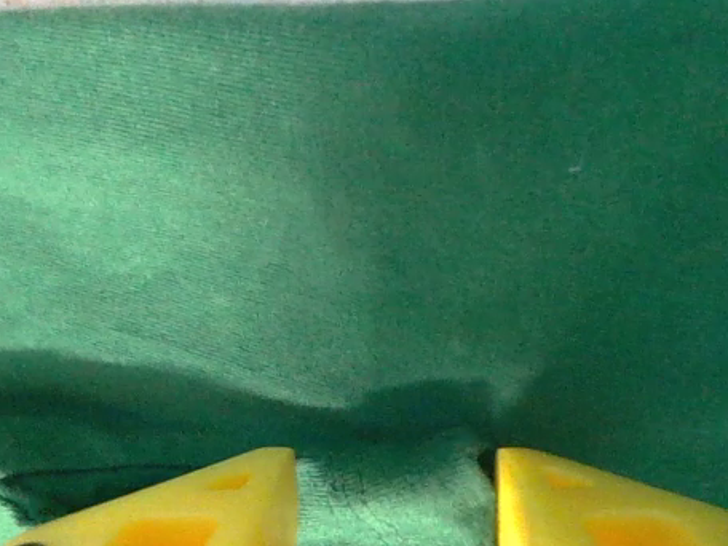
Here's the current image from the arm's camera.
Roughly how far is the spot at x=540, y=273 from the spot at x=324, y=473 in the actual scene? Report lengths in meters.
approx 0.045 m
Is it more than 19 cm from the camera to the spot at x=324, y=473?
No
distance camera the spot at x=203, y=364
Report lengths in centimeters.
11.5 cm or so.
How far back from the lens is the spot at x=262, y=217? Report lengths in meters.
That's 0.097 m.
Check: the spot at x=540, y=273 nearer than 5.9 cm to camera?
No
